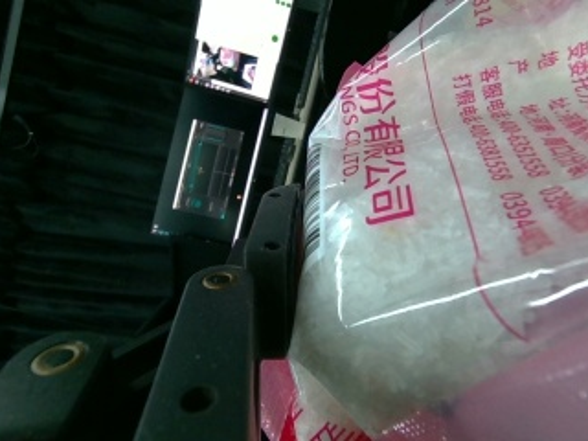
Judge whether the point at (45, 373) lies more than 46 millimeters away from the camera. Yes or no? yes
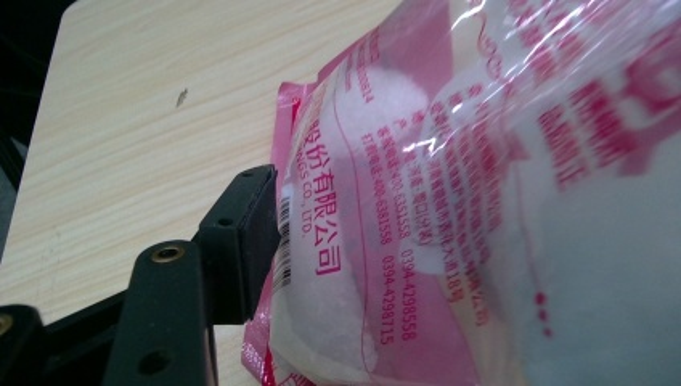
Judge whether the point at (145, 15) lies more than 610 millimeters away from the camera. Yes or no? no
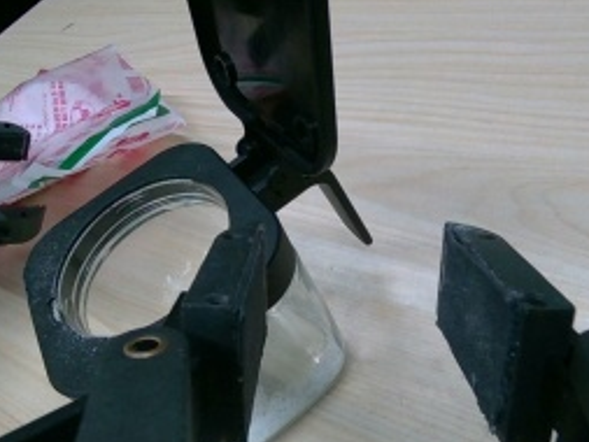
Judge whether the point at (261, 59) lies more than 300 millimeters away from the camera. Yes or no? no
